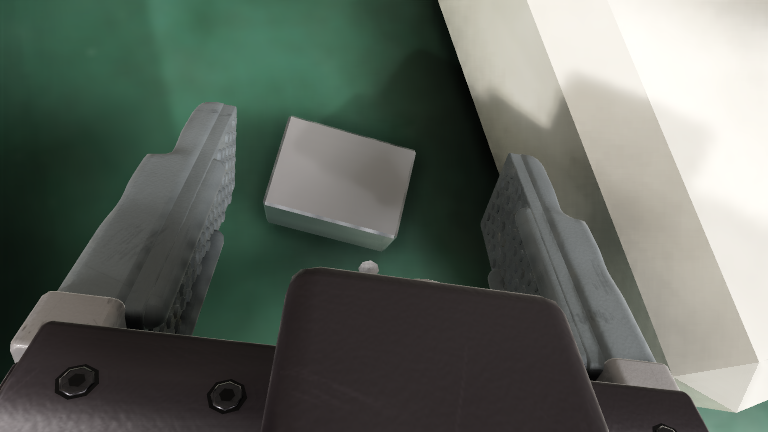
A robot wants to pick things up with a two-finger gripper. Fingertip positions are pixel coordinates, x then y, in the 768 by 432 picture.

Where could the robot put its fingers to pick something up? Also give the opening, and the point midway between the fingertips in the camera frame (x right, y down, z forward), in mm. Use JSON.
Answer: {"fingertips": [[318, 262], [354, 129]], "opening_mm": 59, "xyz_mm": [-19, -9, 215]}

